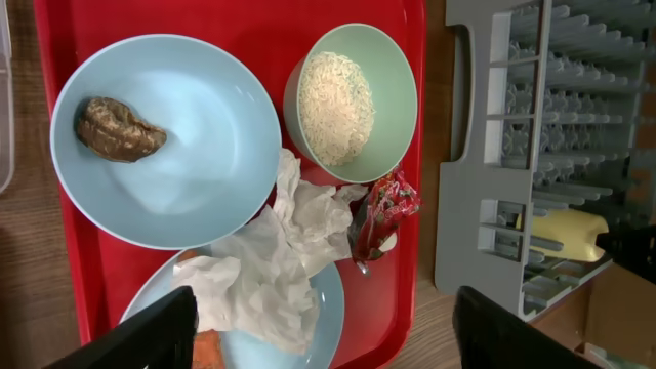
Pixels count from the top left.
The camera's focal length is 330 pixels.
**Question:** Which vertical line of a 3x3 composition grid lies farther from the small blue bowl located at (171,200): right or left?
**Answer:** right

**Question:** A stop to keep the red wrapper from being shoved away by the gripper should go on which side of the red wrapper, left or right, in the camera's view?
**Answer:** right

